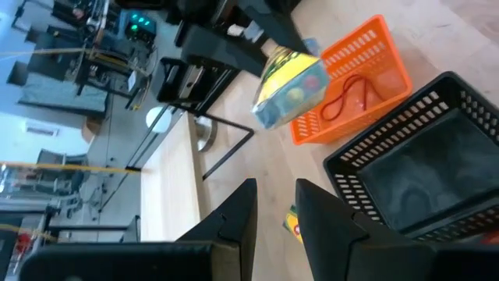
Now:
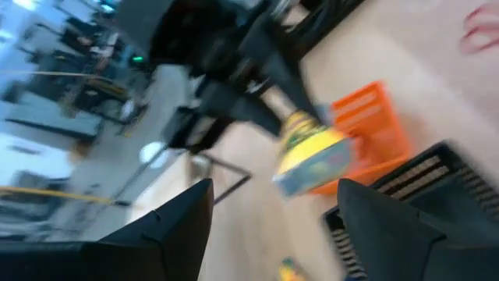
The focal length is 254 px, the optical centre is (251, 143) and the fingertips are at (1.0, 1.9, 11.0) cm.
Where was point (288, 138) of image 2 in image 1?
[265, 72]
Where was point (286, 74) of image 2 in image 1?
[264, 9]
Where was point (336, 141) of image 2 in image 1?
[309, 65]
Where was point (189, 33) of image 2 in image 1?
out of view
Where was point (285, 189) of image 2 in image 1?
[264, 120]
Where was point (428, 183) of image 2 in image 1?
[429, 120]
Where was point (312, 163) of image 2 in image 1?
[287, 91]
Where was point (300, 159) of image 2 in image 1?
[275, 88]
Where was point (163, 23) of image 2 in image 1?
out of view
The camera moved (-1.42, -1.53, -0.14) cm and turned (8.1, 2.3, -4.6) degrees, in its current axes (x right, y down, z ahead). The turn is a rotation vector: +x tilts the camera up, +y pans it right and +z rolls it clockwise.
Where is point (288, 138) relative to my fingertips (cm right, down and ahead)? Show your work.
Match in image 1: (265, 72)
Lens distortion: small
Without the rotation = (265, 72) rotated by (-8.1, -2.3, 4.6) degrees = (259, 110)
Shift in x = 259 - 288 = -29 px
Pixels from centre = 259 - 251 = 8 px
Depth = (focal length * move right - pixels from centre * move ahead) / shift = (254 * (-1.42) - 8 * (-0.14)) / (-29) = (-360.68 - (-1.12)) / (-29) = -359.56 / (-29) = 12.4 cm
Right of the camera = (x - centre x) * depth / focal length = (288 - 251) * 12.4 / 254 = 1.8 cm
Down from the camera = (y - centre y) * depth / focal length = (138 - 143) * 12.4 / 254 = -0.2 cm
From the fingertips = (right, down, depth) - fingertips = (1.8, -0.2, 12.4) - (1.0, 1.9, 11.0) = (0.8, -2.1, 1.4) cm
Is that point where the fingertips would close? no
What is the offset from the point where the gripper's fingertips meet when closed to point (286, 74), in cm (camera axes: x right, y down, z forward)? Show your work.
Match in image 1: (264, 9)
Lens distortion: small
Without the rotation = (264, 9) rotated by (-8.1, -2.3, 4.6) degrees = (262, 53)
Shift in x = 262 - 286 = -24 px
Pixels from centre = 262 - 251 = 11 px
Depth = (focal length * move right - pixels from centre * move ahead) / shift = (254 * (-1.42) - 11 * (-0.14)) / (-24) = (-360.68 - (-1.54)) / (-24) = -359.14 / (-24) = 15.0 cm
Right of the camera = (x - centre x) * depth / focal length = (286 - 251) * 15.0 / 254 = 2.1 cm
Down from the camera = (y - centre y) * depth / focal length = (74 - 143) * 15.0 / 254 = -4.1 cm
From the fingertips = (right, down, depth) - fingertips = (2.1, -4.1, 15.0) - (1.0, 1.9, 11.0) = (1.1, -6.0, 4.0) cm
Is that point where the fingertips would close? no
